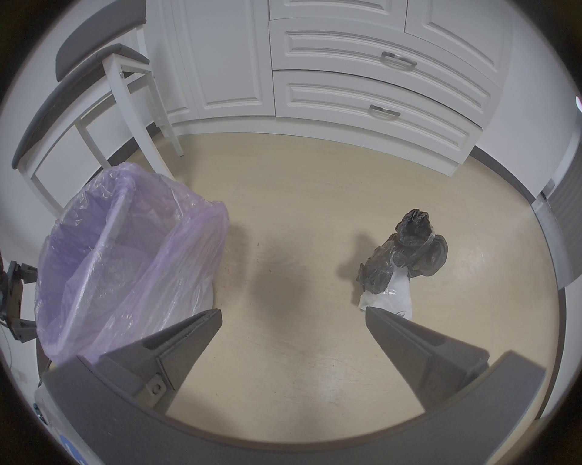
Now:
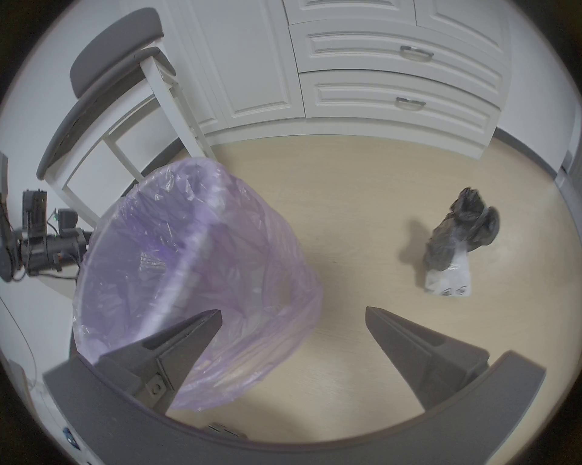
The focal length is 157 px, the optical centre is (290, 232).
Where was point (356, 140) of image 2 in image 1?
[324, 144]
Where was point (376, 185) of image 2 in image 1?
[330, 194]
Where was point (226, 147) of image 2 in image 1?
[195, 138]
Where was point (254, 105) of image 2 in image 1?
[226, 98]
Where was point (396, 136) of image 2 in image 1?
[366, 145]
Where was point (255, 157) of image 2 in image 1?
[219, 153]
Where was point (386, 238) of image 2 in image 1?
[327, 250]
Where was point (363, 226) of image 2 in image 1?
[306, 236]
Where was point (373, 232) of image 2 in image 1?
[315, 243]
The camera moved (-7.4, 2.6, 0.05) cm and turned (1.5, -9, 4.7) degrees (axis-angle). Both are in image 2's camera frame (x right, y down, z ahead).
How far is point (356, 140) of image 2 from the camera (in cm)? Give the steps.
Same point in image 1: (324, 144)
Lens distortion: too large to triangulate
Depth by eye ≈ 54.7 cm
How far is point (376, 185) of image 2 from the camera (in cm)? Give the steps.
Same point in image 1: (330, 194)
Lens distortion: too large to triangulate
Depth by eye ≈ 39.4 cm
